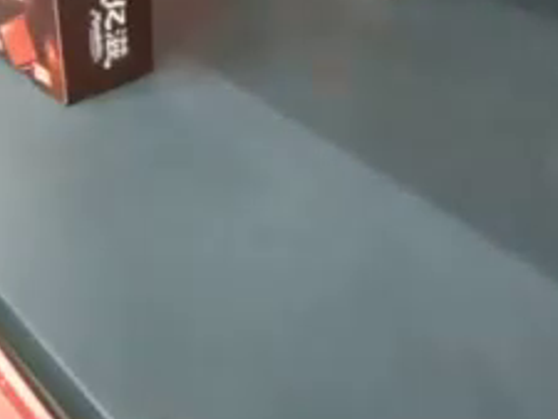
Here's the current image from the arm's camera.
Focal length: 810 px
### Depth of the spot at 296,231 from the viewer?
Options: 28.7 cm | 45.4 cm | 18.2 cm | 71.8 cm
28.7 cm

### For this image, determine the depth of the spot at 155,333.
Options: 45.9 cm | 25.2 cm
25.2 cm

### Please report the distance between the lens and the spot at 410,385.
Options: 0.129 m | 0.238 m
0.238 m

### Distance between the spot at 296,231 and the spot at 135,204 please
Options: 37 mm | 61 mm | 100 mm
61 mm

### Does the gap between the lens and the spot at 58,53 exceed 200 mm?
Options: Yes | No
Yes

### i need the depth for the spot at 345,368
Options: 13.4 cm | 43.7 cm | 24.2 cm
24.2 cm

